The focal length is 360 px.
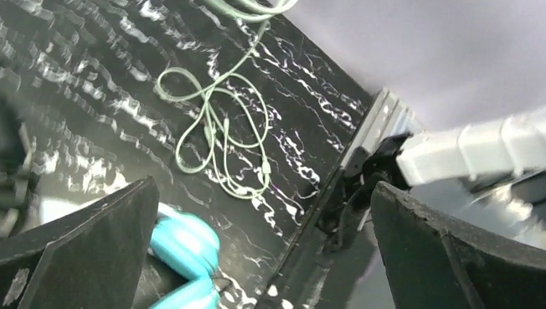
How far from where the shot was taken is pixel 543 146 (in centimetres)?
38.1

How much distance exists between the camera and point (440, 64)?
70.6 cm

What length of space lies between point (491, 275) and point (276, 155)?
536 millimetres

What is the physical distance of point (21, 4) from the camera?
1.630 feet

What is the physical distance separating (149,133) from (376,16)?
482 millimetres

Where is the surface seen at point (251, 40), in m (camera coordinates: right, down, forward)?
(-0.041, -0.216, 0.681)

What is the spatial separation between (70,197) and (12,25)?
0.845ft

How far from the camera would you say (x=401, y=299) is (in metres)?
0.115

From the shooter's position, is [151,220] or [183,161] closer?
[151,220]

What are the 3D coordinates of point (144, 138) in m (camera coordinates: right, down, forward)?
(-0.181, -0.023, 0.506)

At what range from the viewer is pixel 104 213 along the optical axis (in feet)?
0.343

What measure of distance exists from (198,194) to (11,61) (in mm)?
303

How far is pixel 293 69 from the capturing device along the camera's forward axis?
2.309 ft

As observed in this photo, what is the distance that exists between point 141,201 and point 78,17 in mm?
518

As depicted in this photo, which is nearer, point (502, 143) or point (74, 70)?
point (502, 143)

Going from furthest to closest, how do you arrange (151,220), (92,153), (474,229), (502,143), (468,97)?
1. (468,97)
2. (92,153)
3. (502,143)
4. (151,220)
5. (474,229)

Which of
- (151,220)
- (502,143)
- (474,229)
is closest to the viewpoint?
(474,229)

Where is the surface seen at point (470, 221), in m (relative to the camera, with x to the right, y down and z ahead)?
(0.411, 0.139, 0.761)

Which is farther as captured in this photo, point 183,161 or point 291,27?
point 291,27

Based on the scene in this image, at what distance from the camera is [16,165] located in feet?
1.233

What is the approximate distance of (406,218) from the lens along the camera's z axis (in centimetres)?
11.1

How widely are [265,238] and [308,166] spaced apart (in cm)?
15.5

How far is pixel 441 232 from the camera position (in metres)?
0.094
